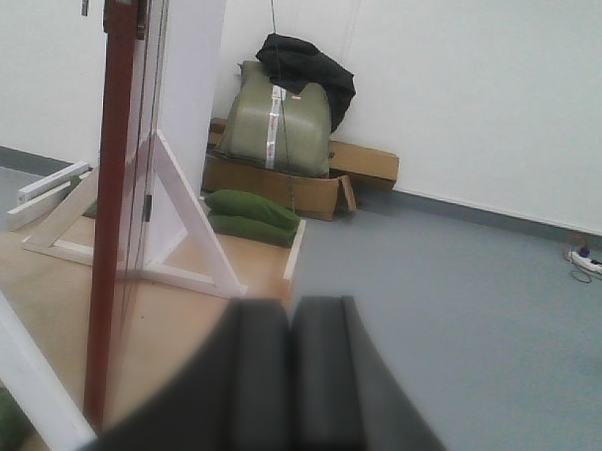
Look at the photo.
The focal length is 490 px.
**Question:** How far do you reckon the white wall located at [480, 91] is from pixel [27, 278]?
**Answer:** About 2.64 metres apart.

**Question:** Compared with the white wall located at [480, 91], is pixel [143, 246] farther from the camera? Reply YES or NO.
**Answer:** NO

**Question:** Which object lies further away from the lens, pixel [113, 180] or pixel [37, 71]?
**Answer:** Probably pixel [37, 71].

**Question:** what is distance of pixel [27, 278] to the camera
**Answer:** About 1.69 metres.

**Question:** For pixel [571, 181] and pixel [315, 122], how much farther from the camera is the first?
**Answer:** Depth difference is 0.46 metres.

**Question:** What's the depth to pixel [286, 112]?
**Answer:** About 2.71 metres from the camera.

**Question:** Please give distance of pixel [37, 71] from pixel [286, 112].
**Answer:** Around 1.41 metres, point to point.

